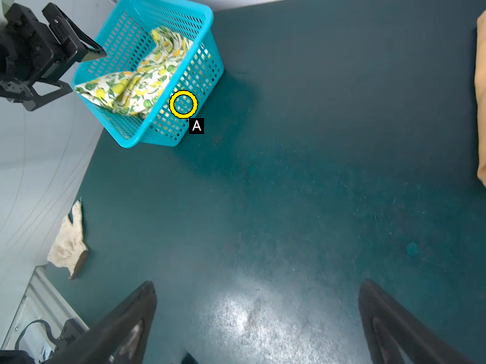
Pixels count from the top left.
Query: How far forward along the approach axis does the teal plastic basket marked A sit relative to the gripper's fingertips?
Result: About 13.5 inches along the axis.
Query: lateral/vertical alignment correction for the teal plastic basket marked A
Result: 5.1 inches to the left and 1.1 inches up, roughly.
